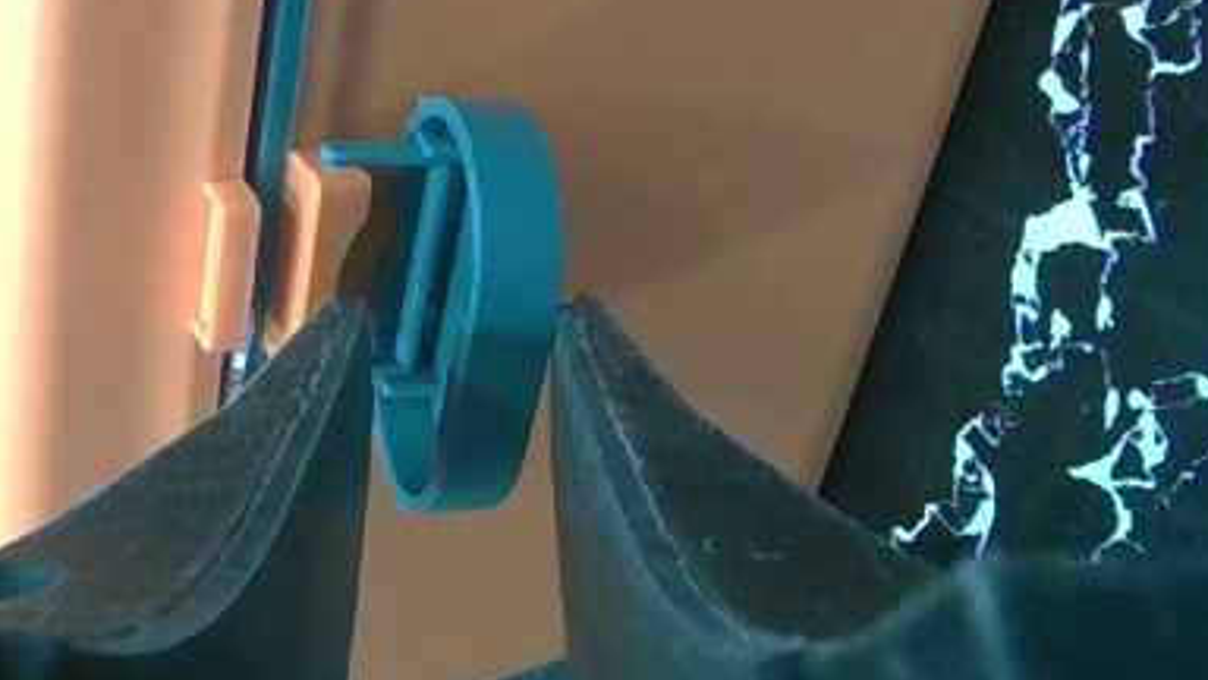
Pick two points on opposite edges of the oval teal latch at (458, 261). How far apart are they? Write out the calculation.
True size: about 4.4 cm
Opposite edges: (425, 99), (507, 493)
Apparent size = sqrt((507 - 425)^2 + (493 - 99)^2) = 402 px
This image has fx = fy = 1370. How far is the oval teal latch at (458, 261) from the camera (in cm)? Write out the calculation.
Distance from the camera = focal length * true size / apparent size = 1370 * 4.4 / 402 = 15.0 cm
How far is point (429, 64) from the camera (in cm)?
16.3
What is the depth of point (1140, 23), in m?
0.20
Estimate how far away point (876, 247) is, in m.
0.23
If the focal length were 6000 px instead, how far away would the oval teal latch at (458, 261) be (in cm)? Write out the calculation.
Distance from the camera = focal length * true size / apparent size = 6000 * 4.4 / 402 = 65.7 cm
